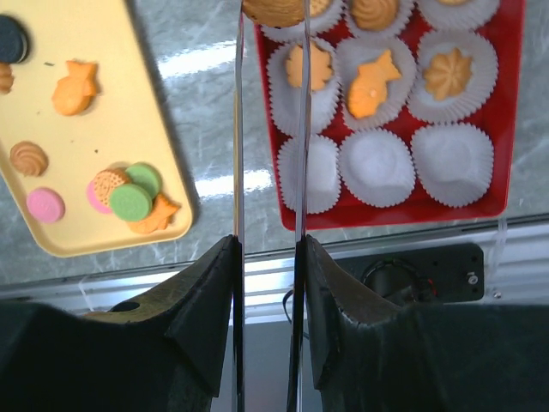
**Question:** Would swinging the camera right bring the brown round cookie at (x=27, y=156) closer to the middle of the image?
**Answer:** no

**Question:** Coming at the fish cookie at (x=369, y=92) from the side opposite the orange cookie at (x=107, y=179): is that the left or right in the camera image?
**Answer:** right

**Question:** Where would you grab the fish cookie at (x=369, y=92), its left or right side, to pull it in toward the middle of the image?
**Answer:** left

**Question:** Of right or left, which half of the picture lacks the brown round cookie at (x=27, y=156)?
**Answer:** right

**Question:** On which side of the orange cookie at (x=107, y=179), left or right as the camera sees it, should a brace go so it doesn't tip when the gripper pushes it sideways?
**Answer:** left

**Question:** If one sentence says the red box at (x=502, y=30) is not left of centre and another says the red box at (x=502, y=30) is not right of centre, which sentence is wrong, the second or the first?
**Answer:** the second

